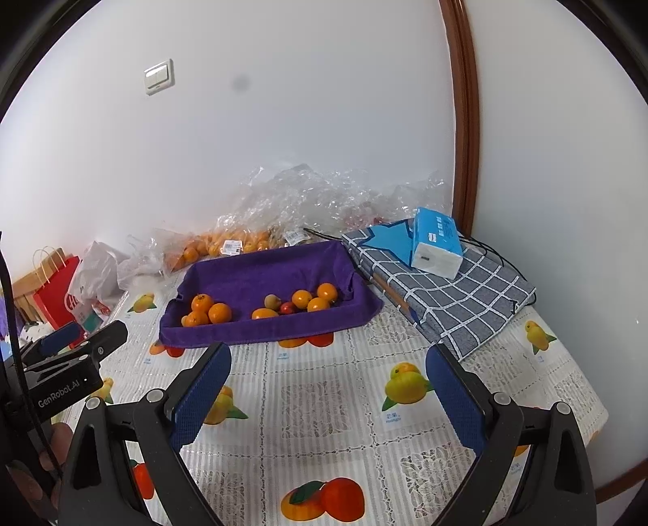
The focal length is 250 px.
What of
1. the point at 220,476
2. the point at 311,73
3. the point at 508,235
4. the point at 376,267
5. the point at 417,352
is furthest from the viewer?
the point at 508,235

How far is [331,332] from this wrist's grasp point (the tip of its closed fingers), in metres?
0.240

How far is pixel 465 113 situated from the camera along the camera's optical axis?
0.495 metres

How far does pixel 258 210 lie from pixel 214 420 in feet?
1.628

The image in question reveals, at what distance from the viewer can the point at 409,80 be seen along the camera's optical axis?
48.0cm

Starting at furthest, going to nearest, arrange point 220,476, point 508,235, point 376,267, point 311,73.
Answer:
1. point 508,235
2. point 311,73
3. point 376,267
4. point 220,476

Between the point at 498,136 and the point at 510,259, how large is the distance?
32.5 cm

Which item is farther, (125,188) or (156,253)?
(125,188)

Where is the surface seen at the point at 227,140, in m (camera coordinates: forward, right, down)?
(0.528, -0.259, -0.344)

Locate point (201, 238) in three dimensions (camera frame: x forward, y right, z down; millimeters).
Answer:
(618, -351, -103)

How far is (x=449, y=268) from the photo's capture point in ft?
1.333

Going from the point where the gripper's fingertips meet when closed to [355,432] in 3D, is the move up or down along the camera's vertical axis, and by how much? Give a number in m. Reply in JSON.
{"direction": "down", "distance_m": 0.136}

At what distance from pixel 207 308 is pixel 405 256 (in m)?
0.372

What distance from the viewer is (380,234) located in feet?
1.652

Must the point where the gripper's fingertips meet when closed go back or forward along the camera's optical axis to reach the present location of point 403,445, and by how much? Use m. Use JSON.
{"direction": "forward", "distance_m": 0.084}

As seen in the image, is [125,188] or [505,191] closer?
[505,191]

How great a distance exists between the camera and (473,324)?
0.309 meters

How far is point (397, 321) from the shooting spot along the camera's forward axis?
14.54 inches

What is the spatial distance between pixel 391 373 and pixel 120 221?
864 mm

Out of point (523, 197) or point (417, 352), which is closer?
point (417, 352)

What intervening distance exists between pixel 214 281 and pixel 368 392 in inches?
15.11

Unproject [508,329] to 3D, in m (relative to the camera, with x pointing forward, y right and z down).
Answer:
(0.319, 0.289, 0.088)

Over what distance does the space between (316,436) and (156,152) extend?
29.35 inches

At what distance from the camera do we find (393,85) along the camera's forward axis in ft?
1.607

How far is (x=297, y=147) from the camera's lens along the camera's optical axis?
56.5cm

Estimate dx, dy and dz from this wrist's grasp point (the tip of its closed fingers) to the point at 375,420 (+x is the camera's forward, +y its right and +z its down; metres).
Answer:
(0.114, 0.050, 0.126)

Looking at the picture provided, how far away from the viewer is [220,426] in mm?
241
